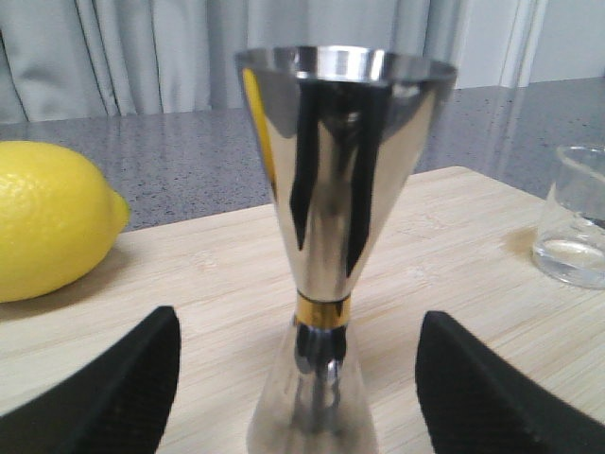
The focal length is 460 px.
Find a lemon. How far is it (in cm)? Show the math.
Position in the image: (63, 218)
Endpoints: (64, 148), (64, 284)
Apparent size = 284 - 148 = 136 px
Physical size ≈ 5.7 cm
Distance = focal length × physical size / apparent size = 460 × 5.7 / 136 = 19.3 cm
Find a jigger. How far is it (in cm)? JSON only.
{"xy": [343, 115], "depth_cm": 8.3}
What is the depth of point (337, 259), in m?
0.106
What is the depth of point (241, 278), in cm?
22.8
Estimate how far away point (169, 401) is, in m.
0.103
